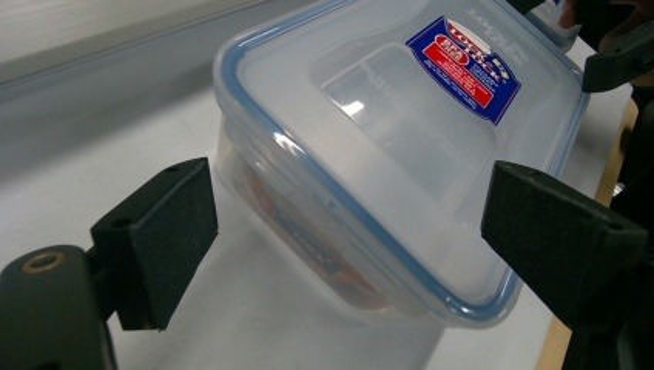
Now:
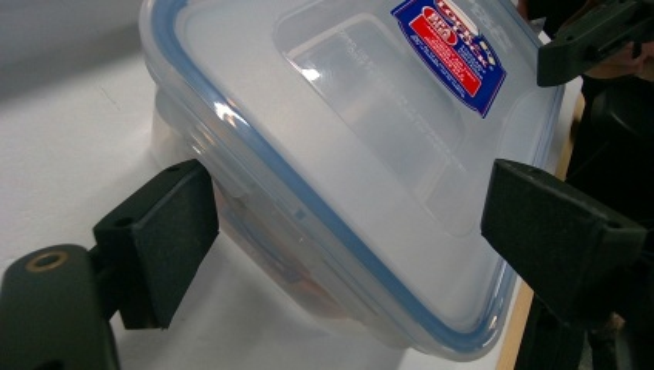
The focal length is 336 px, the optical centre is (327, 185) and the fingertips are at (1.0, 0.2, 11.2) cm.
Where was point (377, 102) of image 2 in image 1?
[394, 118]
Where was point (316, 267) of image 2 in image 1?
[346, 249]
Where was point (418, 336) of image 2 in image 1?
[432, 305]
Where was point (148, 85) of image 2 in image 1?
[217, 114]
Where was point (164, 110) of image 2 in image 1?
[230, 131]
